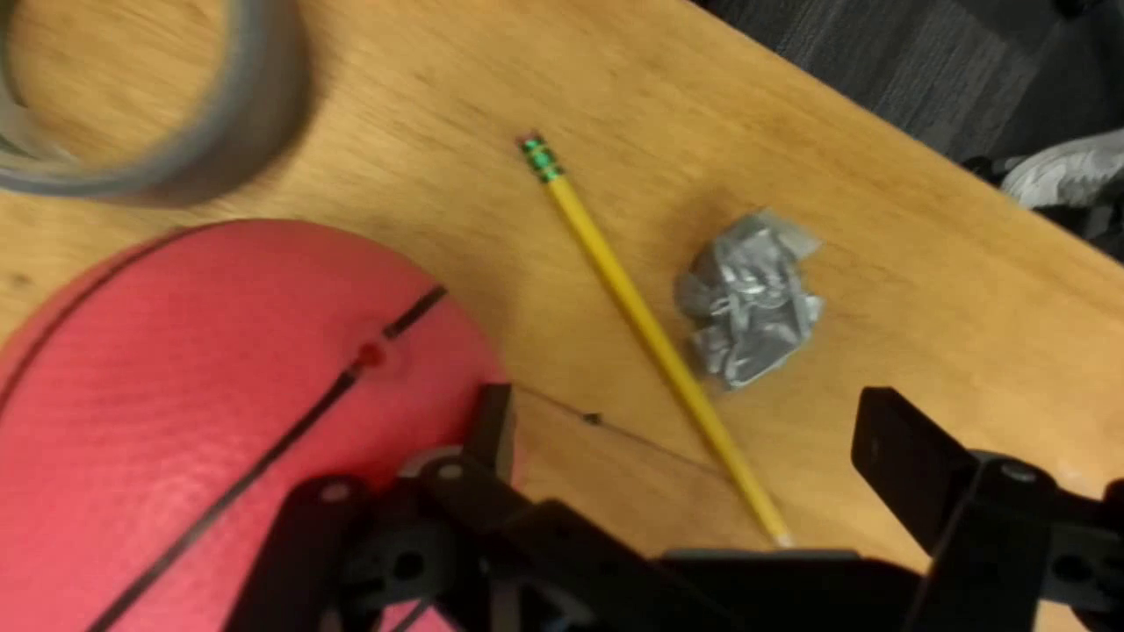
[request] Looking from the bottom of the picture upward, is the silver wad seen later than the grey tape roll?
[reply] No.
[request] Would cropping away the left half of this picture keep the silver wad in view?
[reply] Yes.
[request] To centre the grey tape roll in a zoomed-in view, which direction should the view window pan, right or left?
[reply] Left.
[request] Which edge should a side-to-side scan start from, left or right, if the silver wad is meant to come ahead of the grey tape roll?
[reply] Right.
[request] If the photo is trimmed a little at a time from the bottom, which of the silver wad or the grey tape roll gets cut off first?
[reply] The silver wad.
